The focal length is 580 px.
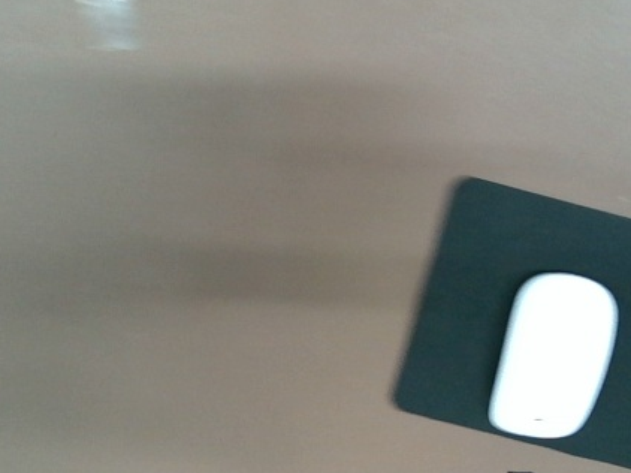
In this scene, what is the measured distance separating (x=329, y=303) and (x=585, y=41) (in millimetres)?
207

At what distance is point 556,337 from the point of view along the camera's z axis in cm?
32.0

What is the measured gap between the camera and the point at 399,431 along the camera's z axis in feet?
1.263

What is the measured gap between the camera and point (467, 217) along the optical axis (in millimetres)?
332

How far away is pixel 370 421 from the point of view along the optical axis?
1.267 feet

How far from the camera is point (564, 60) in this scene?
11.73 inches

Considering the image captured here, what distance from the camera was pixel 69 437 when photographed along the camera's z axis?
1.428ft

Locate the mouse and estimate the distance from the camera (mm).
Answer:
[553, 354], 322 mm

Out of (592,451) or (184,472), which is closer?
(592,451)

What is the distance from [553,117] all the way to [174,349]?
27.9cm

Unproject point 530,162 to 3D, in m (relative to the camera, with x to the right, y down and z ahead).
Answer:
(0.120, -0.042, 0.317)

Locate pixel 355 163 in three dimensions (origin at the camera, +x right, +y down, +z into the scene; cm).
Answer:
(2.3, -4.1, 33.5)

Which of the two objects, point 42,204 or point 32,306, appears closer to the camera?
point 42,204

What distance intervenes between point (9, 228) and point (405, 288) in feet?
0.837

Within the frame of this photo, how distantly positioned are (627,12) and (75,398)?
42.4 centimetres

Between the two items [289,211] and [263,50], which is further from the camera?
[289,211]

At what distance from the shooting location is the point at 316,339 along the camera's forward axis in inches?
14.74

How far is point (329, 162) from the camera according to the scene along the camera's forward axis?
1.108 ft
